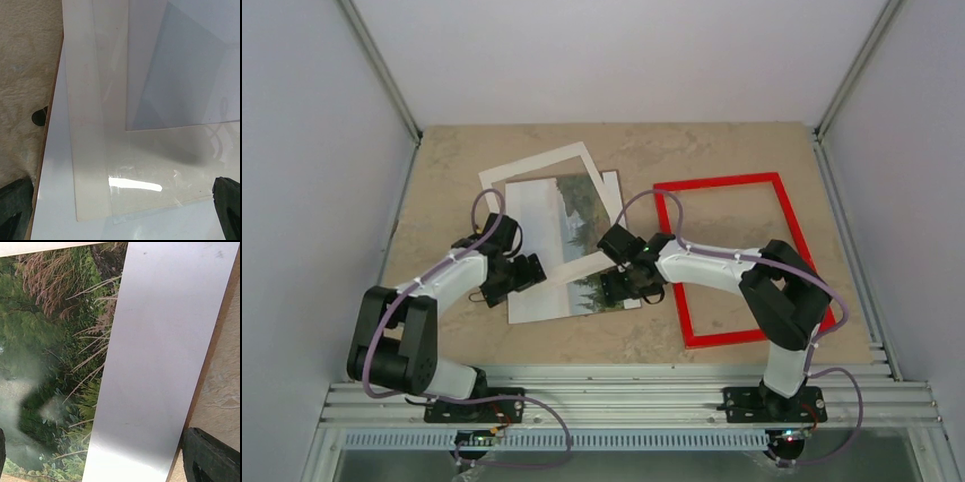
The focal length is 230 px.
To aim the TCP right at the brown backing board located at <223, 315>, is that up or down in the image? Answer: up
side-to-side offset of the brown backing board located at <223, 315> from fingertips
Report lengths in centimetres. Spell it out. Answer: right by five centimetres
How much approach distance remains between the fingertips and the brown backing board located at <223, 315>? Report lengths in centimetres. Spell it out. Answer: one centimetre
